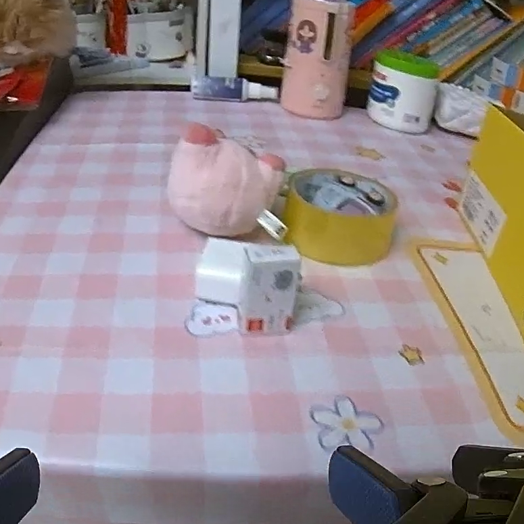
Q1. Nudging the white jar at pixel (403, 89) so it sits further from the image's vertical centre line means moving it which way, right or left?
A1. right

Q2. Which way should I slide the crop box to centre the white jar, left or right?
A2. right

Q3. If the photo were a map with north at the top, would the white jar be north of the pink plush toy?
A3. yes

